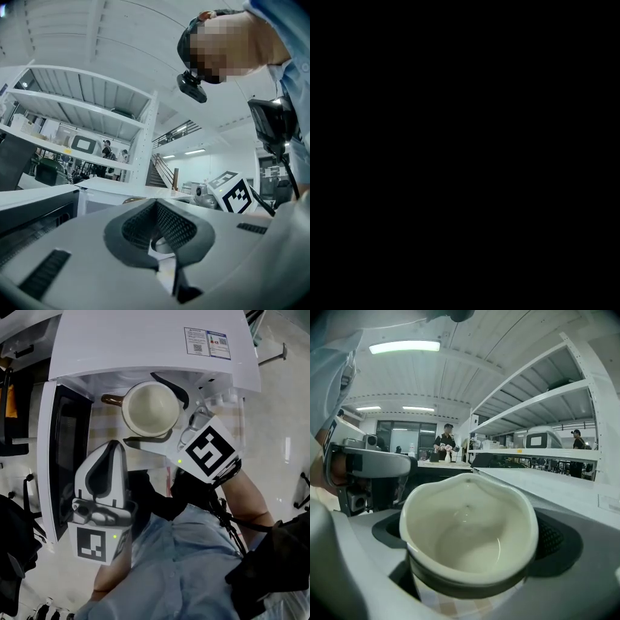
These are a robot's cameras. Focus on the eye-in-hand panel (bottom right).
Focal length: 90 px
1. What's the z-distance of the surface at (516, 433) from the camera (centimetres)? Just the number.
102.7
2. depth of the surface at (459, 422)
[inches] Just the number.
193.4
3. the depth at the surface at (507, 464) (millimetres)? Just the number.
1120
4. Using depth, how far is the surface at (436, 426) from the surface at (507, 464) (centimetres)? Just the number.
475.1
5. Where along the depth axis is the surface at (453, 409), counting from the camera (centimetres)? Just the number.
372.9
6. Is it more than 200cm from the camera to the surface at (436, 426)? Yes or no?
Yes
